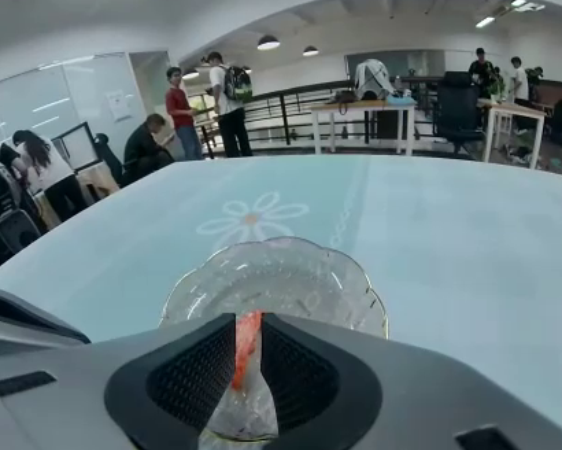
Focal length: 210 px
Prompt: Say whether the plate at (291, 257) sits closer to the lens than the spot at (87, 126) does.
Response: yes

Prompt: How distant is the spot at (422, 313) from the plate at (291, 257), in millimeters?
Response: 112 millimeters

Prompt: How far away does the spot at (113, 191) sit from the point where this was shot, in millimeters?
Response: Its depth is about 1904 millimeters.

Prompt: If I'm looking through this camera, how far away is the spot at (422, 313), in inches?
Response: The camera is 5.4 inches from the spot at (422, 313).

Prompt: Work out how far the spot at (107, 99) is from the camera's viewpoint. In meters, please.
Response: 2.067 meters or so.

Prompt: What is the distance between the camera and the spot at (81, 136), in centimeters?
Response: Estimated at 134.1 centimeters.

